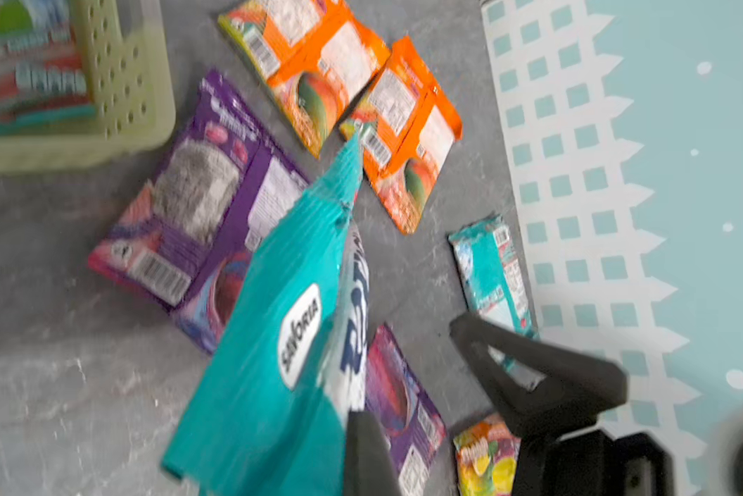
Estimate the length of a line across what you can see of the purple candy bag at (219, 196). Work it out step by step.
Physical size ~ 14.8 cm
Edges: (155, 298), (264, 128)
Apparent size = sqrt((264 - 155)**2 + (298 - 128)**2) = 202 px
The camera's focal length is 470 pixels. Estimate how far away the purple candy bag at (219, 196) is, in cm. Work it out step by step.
Depth = focal length * physical size / apparent size = 470 * 14.8 / 202 = 34.4 cm
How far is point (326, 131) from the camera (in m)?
0.431
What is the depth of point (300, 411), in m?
0.078
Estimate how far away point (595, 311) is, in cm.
67.6
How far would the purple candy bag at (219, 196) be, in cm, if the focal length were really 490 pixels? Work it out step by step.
Depth = focal length * physical size / apparent size = 490 * 14.8 / 202 = 35.9 cm
